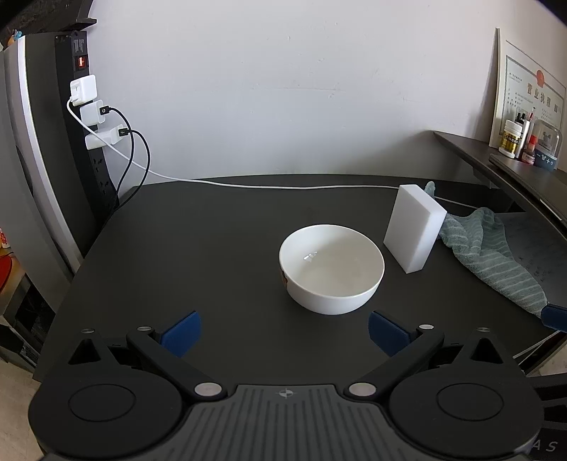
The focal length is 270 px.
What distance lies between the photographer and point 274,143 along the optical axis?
1.674 feet

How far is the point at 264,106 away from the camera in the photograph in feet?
1.512

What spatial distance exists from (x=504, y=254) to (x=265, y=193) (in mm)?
440

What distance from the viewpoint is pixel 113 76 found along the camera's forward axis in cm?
36.9

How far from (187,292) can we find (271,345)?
0.119 metres

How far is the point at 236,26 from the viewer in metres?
0.352

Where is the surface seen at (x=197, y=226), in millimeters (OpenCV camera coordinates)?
(-129, -38, 401)

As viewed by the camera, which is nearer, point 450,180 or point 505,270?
point 505,270

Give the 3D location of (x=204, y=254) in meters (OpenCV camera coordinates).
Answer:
(-0.103, 0.004, 0.353)

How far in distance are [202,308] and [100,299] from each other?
141 mm

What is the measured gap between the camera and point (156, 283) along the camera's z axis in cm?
30.8

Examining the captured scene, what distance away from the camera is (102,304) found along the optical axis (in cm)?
27.6

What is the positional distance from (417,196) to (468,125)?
0.423 meters

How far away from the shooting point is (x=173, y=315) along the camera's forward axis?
0.274m

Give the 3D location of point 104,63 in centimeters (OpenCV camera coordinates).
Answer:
(-35.0, -37.0, 34.5)

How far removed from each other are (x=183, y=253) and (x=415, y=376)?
0.337 meters

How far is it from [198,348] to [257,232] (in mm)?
194

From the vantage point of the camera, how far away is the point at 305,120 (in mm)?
485

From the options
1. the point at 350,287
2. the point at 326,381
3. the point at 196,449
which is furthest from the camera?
the point at 350,287

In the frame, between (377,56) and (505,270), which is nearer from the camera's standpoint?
(505,270)

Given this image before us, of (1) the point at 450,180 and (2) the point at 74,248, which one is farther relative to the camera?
(1) the point at 450,180

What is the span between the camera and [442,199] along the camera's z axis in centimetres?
50.3

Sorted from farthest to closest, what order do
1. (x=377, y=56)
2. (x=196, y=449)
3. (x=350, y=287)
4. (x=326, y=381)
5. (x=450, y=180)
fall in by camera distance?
(x=450, y=180) → (x=377, y=56) → (x=350, y=287) → (x=326, y=381) → (x=196, y=449)
